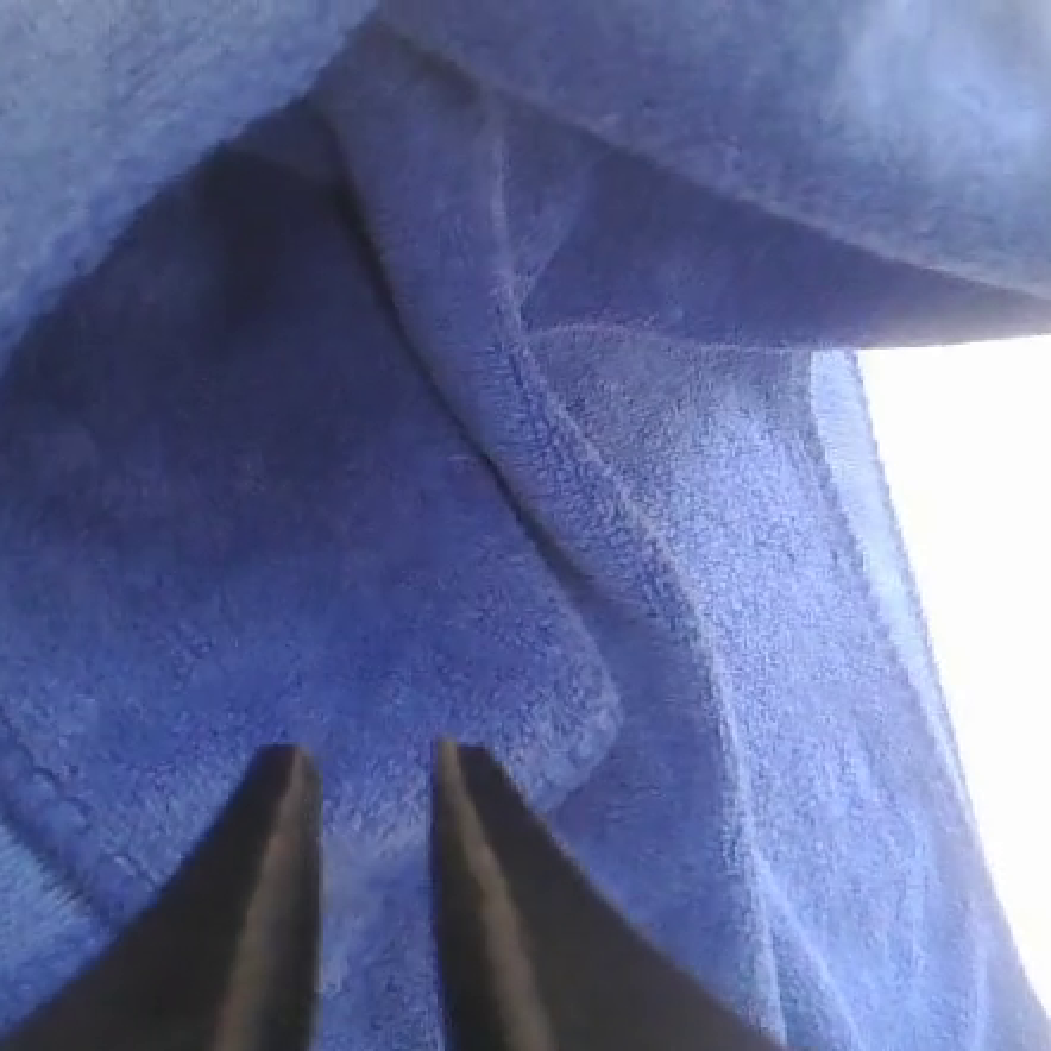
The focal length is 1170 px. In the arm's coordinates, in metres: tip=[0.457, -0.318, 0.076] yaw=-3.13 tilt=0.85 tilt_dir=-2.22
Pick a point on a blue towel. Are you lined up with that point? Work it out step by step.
Blue towel: pixel (364, 374)
Going straight down, the gripper lands at: (174, 833)
Gap right in the picture: about 0.028 m
Gap up in the picture: about 0.071 m
Picture right, in the arm's axes = (cos(yaw), sin(yaw)) = (cos(-3.13), sin(-3.13)) = (-1.000, -0.012)
Picture up, in the arm's axes = (-sin(yaw), cos(yaw)) = (0.012, -1.000)
Move = gap right * picture right + gap up * picture up = 0.028 * (-1.000, -0.012) + 0.071 * (0.012, -1.000) = (-0.027, -0.071) m
Target = tip + move = (0.457, -0.318) + (-0.027, -0.071) = (0.430, -0.389) m
Distance to move = sqrt((-0.027)^2 + (-0.071)^2) = 0.076 m
Lined up (within 0.02 m)? 0.076 >= 0.02, so no
